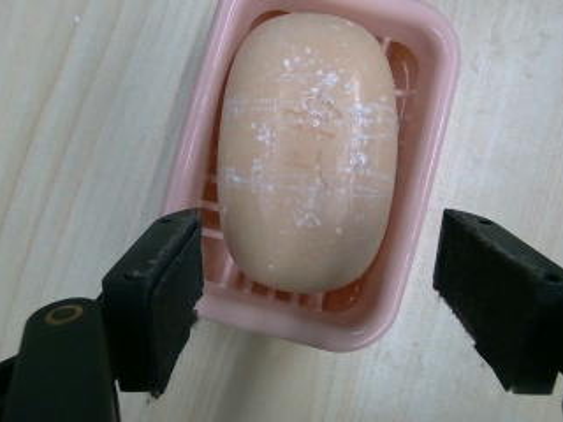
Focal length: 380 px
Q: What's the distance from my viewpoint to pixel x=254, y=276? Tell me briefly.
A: Depth: 4.8 in.
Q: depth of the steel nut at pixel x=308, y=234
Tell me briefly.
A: This photo doesn't show any steel nut.
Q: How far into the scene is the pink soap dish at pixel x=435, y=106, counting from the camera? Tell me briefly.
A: The depth is 5.0 in.
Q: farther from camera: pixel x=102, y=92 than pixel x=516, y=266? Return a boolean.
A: true
